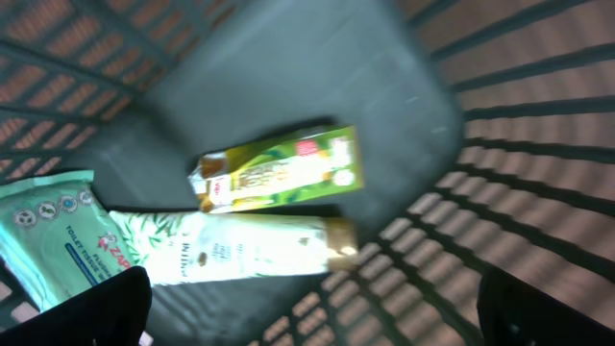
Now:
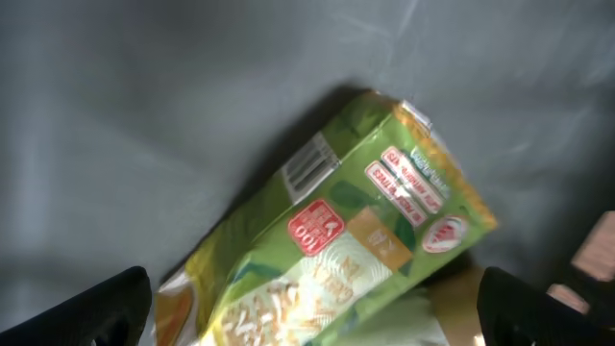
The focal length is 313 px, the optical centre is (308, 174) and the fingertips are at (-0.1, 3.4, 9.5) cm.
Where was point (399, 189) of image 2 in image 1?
[337, 150]
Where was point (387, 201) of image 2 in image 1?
[333, 152]
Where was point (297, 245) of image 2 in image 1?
[295, 152]
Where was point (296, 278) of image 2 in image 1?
[289, 163]
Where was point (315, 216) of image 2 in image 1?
[309, 144]
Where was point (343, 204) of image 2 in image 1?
[317, 146]
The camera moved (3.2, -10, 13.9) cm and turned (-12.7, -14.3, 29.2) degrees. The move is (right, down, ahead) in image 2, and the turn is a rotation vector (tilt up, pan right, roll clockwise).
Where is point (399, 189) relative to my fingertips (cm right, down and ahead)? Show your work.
In image 1: (337, 150)
Lens distortion: small
With the camera's turn undone = (337, 150) rotated by (12.7, 14.3, -29.2) degrees = (384, 44)
Shift in y = 44 - 189 = -145 px
Pixels from centre = 44 - 174 = -130 px
Depth = (focal length * move down - pixels from centre * move ahead) / shift = (313 * (-10) - (-130) * 13.9) / (-145) = (-3130 - (-1807)) / (-145) = -1323 / (-145) = 9.1 cm
Right of the camera = (x - centre x) * depth / focal length = (399 - 308) * 9.1 / 313 = 2.6 cm
Down from the camera = (y - centre y) * depth / focal length = (189 - 174) * 9.1 / 313 = 0.4 cm
Offset = (right, down, depth) - fingertips = (2.6, 0.4, 9.1) - (-0.1, 3.4, 9.5) = (2.7, -3.0, -0.4) cm
Between the fingers? no
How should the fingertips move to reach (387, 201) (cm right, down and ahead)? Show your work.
In image 1: (333, 152)
Lens distortion: small
With the camera's turn undone = (333, 152) rotated by (12.7, 14.3, -29.2) degrees = (381, 49)
Shift in y = 49 - 201 = -152 px
Pixels from centre = 49 - 174 = -125 px
Depth = (focal length * move down - pixels from centre * move ahead) / shift = (313 * (-10) - (-125) * 13.9) / (-152) = (-3130 - (-1737.5)) / (-152) = -1392.5 / (-152) = 9.2 cm
Right of the camera = (x - centre x) * depth / focal length = (387 - 308) * 9.2 / 313 = 2.3 cm
Down from the camera = (y - centre y) * depth / focal length = (201 - 174) * 9.2 / 313 = 0.8 cm
Offset = (right, down, depth) - fingertips = (2.3, 0.8, 9.2) - (-0.1, 3.4, 9.5) = (2.4, -2.6, -0.3) cm
Between the fingers? no
